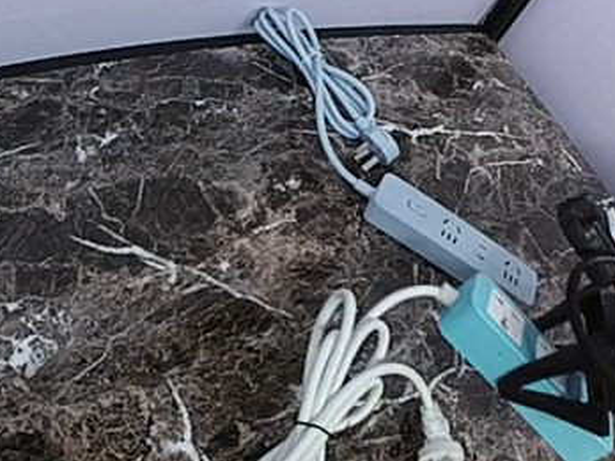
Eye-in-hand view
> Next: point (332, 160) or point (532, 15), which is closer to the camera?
point (332, 160)
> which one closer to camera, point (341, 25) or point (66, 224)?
point (66, 224)
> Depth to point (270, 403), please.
~40.0 centimetres
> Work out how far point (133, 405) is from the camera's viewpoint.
~36.2 centimetres
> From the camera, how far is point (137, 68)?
~52.2 centimetres
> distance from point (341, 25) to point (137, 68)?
~29.2 centimetres
